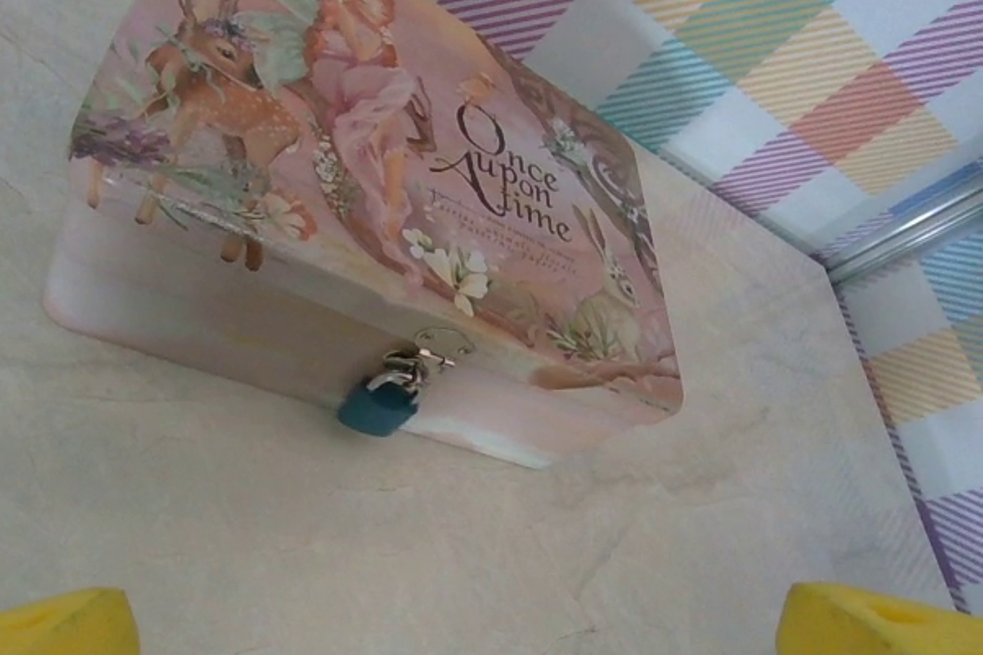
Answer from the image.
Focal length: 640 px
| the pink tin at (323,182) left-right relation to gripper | left |
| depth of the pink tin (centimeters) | 21 |
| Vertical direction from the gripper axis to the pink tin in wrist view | up |
